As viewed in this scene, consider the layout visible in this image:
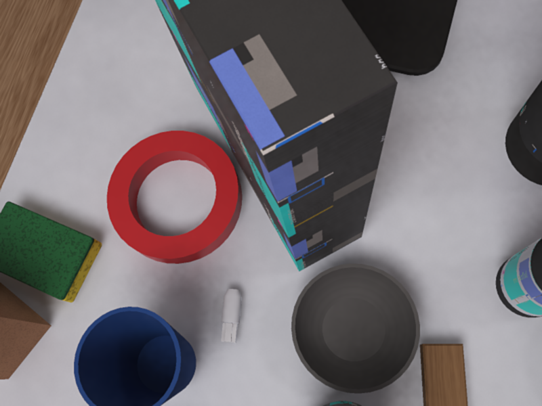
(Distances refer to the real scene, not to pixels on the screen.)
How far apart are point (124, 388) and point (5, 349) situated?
0.331 feet

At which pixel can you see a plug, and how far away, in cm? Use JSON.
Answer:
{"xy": [231, 314], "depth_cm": 48.9}

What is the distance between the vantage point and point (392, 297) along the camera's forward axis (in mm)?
477

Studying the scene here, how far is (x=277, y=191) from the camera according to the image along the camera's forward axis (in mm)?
284

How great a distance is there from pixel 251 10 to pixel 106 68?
362 millimetres

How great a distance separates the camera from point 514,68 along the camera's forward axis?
53.9cm

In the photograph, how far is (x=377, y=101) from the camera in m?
0.246

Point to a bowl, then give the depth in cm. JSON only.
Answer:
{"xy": [355, 328], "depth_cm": 48.7}

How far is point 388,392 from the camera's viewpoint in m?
0.475

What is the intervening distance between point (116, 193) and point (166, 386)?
167 millimetres

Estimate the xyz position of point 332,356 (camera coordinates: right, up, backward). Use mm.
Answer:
(49, -122, -481)

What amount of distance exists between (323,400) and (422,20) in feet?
1.130

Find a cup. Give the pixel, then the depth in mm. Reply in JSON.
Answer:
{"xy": [132, 360], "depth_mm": 487}

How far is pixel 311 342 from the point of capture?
1.570 ft

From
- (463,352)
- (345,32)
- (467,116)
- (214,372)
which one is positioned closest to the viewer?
(345,32)

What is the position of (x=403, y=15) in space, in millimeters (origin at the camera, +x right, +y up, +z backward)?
(121, 172, -552)

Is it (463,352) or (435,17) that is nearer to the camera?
(463,352)

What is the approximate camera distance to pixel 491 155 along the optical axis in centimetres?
51.9

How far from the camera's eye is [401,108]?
53.9cm

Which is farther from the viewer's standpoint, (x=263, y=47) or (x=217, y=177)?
(x=217, y=177)
